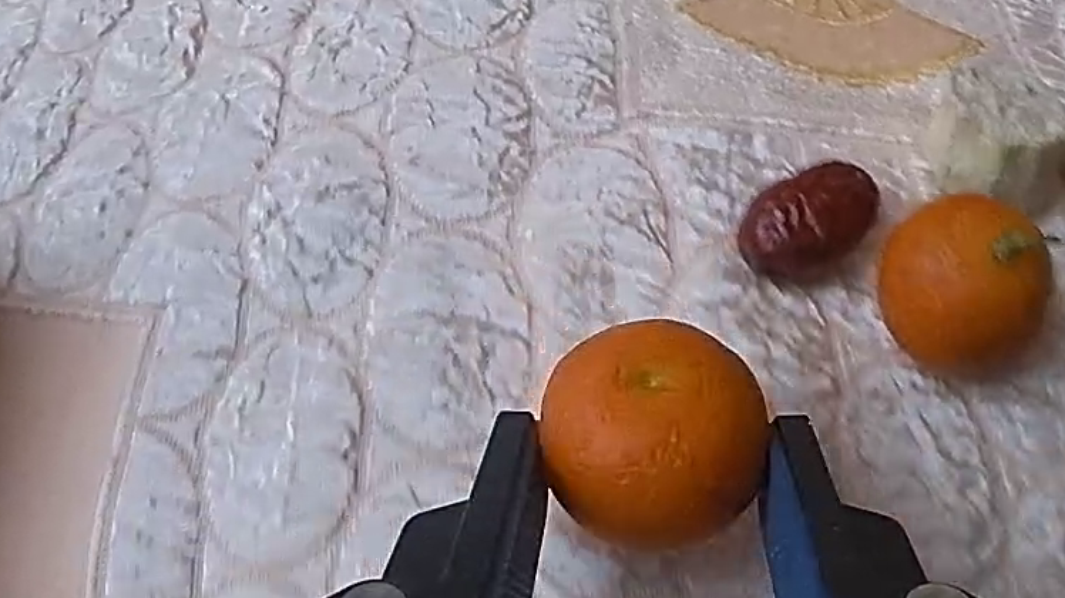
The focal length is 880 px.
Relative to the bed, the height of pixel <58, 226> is 0 mm.
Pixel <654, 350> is 37 mm above the bed.
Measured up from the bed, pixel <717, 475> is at 35 mm.
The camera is 139 mm above the bed.
